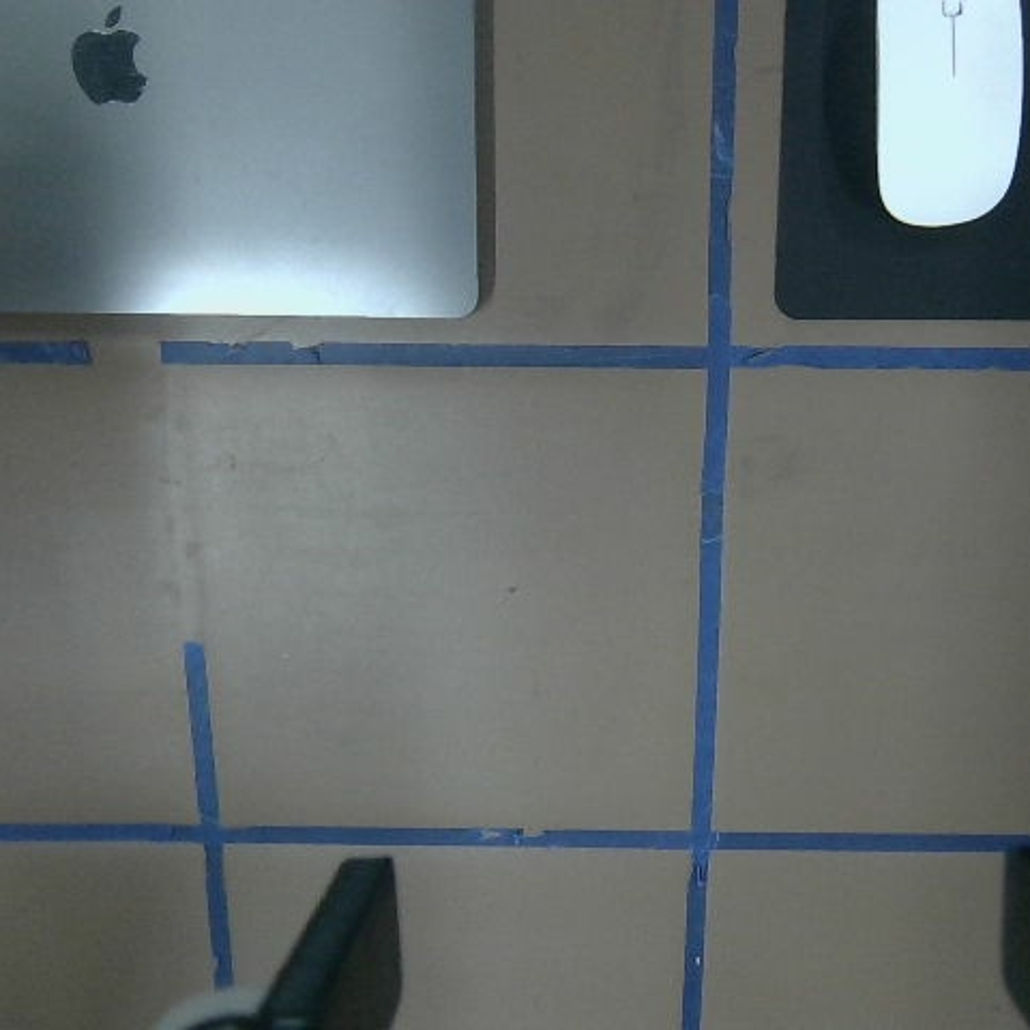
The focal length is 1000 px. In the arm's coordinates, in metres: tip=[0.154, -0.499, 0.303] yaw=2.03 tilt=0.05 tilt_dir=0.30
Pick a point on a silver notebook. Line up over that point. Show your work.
Silver notebook: pixel (146, 155)
Going straight down, the gripper lands at: (652, 533)
Gap right in the picture ~ -0.211 m
Gap up in the picture ~ 0.170 m
Picture right, in the arm's axes = (cos(yaw), sin(yaw)) = (cos(2.03), sin(2.03)) = (-0.443, 0.896)
Picture up, in the arm's axes = (-sin(yaw), cos(yaw)) = (-0.896, -0.443)
Move = gap right * picture right + gap up * picture up = -0.211 * (-0.443, 0.896) + 0.170 * (-0.896, -0.443) = (-0.059, -0.264) m
Target = tip + move = (0.154, -0.499) + (-0.059, -0.264) = (0.095, -0.763) m
Distance to move = sqrt((-0.059)**2 + (-0.264)**2) = 0.271 m
Lined up before the move (within 0.02 m)? 0.271 >= 0.02, so no
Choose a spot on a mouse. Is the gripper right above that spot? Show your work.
Mouse: pixel (951, 54)
Going straight down, the gripper lands at: (652, 533)
Gap right in the picture ~ 0.122 m
Gap up in the picture ~ 0.197 m
Picture right, in the arm's axes = (cos(yaw), sin(yaw)) = (cos(2.03), sin(2.03)) = (-0.443, 0.896)
Picture up, in the arm's axes = (-sin(yaw), cos(yaw)) = (-0.896, -0.443)
Move = gap right * picture right + gap up * picture up = 0.122 * (-0.443, 0.896) + 0.197 * (-0.896, -0.443) = (-0.231, 0.022) m
Target = tip + move = (0.154, -0.499) + (-0.231, 0.022) = (-0.077, -0.477) m
Distance to move = sqrt((-0.231)**2 + 0.022**2) = 0.232 m
Lined up (within 0.02 m)? 0.232 >= 0.02, so no
